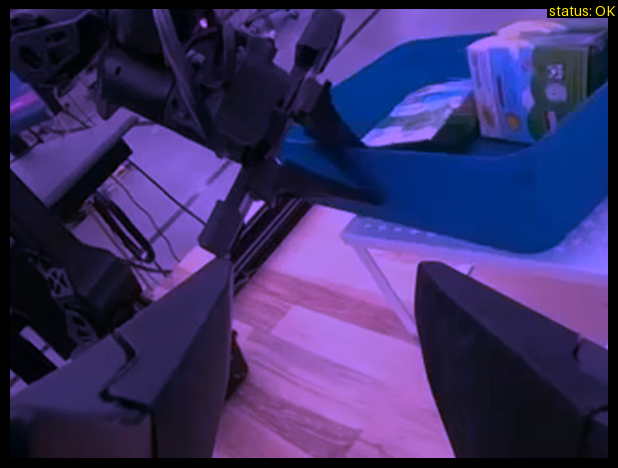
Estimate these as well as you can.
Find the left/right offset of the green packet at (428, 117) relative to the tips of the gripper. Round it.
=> 5 in to the right
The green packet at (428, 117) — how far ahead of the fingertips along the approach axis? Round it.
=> Approx. 15 in
